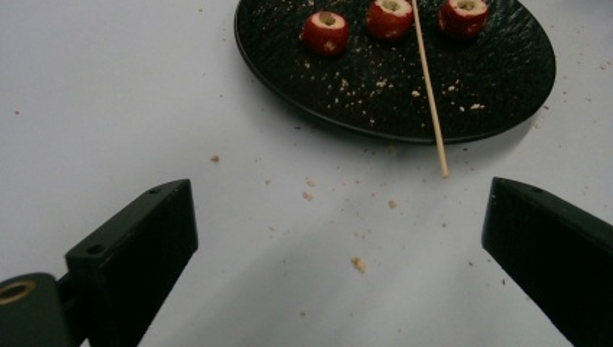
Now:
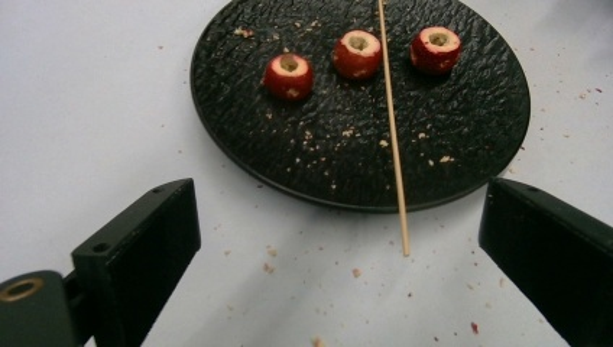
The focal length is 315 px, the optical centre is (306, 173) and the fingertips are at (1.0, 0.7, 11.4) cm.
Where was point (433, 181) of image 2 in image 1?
[465, 122]
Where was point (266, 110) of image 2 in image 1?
[304, 61]
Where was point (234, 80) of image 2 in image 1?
[274, 34]
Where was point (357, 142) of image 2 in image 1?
[390, 92]
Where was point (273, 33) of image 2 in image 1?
[309, 0]
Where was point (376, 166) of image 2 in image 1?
[410, 111]
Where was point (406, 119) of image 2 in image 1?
[436, 75]
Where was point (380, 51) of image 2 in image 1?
[412, 12]
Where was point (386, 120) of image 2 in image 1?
[418, 74]
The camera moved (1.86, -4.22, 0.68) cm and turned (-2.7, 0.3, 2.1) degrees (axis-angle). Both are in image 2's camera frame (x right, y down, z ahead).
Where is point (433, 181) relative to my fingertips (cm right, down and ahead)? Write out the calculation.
Same point in image 1: (465, 122)
Lens distortion: small
With the camera's turn undone = (465, 122) rotated by (2.7, -0.3, -2.1) degrees = (462, 101)
Parallax in y = 101 - 181 = -80 px
Pixels from centre = 101 - 173 = -72 px
Depth = (focal length * move down - pixels from centre * move ahead) / parallax = (315 * (-4.22) - (-72) * 0.68) / (-80) = (-1329.3 - (-48.96)) / (-80) = -1280.34 / (-80) = 16.0 cm
Right of the camera = (x - centre x) * depth / focal length = (433 - 306) * 16.0 / 315 = 6.5 cm
Down from the camera = (y - centre y) * depth / focal length = (181 - 173) * 16.0 / 315 = 0.4 cm
Offset = (right, down, depth) - fingertips = (6.5, 0.4, 16.0) - (1.0, 0.7, 11.4) = (5.5, -0.3, 4.6) cm
Between the fingers? no
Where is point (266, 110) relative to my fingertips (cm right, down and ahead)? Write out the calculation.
Same point in image 1: (304, 61)
Lens distortion: small
With the camera's turn undone = (304, 61) rotated by (2.7, -0.3, -2.1) degrees = (298, 44)
Parallax in y = 44 - 110 = -66 px
Pixels from centre = 44 - 173 = -129 px
Depth = (focal length * move down - pixels from centre * move ahead) / parallax = (315 * (-4.22) - (-129) * 0.68) / (-66) = (-1329.3 - (-87.72)) / (-66) = -1241.58 / (-66) = 18.8 cm
Right of the camera = (x - centre x) * depth / focal length = (266 - 306) * 18.8 / 315 = -2.4 cm
Down from the camera = (y - centre y) * depth / focal length = (110 - 173) * 18.8 / 315 = -3.8 cm
Offset = (right, down, depth) - fingertips = (-2.4, -3.8, 18.8) - (1.0, 0.7, 11.4) = (-3.4, -4.5, 7.4) cm
Between the fingers? no
